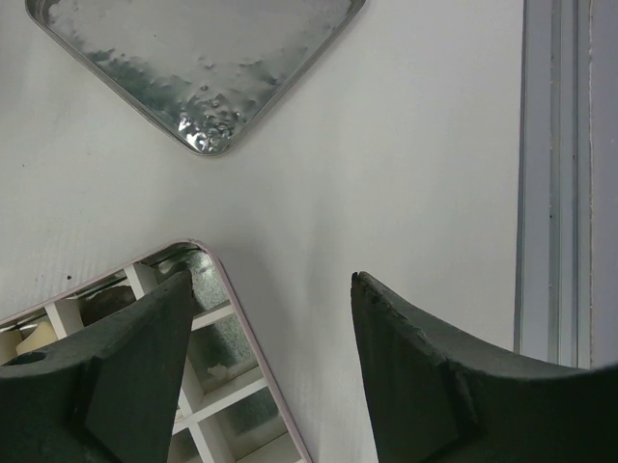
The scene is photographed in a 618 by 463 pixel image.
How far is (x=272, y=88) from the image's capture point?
11.70 inches

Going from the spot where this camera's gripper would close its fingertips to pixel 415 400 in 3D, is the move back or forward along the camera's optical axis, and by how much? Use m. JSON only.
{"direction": "back", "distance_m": 0.065}

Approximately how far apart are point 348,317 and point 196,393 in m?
0.108

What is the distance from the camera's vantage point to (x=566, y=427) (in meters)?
0.047

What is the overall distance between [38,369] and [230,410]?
22.4 centimetres

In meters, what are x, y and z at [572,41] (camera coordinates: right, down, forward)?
(0.215, -0.156, 0.359)

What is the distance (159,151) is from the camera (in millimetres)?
281

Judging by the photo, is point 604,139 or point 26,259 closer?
point 26,259

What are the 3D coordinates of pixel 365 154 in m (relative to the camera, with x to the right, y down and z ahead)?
(0.039, -0.055, 0.302)

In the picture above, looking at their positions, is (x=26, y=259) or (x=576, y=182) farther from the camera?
(x=576, y=182)

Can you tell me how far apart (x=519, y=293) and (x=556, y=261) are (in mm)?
41

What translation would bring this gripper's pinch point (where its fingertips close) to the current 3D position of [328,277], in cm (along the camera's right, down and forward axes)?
(2.7, 1.4, 13.6)

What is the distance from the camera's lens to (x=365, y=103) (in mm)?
307

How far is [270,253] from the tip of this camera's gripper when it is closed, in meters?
0.134

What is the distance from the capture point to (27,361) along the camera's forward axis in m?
0.068

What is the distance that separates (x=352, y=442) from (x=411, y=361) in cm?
21.6

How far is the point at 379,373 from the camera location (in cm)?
11.2

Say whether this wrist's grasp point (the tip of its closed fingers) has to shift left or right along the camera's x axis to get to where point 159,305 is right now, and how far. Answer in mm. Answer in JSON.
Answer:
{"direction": "left", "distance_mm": 25}

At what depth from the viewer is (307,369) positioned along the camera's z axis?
0.274 metres

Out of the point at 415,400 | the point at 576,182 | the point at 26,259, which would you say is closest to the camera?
the point at 415,400

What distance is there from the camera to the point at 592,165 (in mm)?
347

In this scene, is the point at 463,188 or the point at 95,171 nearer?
the point at 95,171

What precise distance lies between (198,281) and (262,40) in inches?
7.03

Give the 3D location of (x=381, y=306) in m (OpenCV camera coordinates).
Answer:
(0.019, 0.019, 0.110)

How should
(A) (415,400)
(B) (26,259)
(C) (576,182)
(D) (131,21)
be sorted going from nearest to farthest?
(A) (415,400) → (B) (26,259) → (D) (131,21) → (C) (576,182)

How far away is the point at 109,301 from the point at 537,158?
321 mm

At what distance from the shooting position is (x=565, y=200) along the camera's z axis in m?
0.335
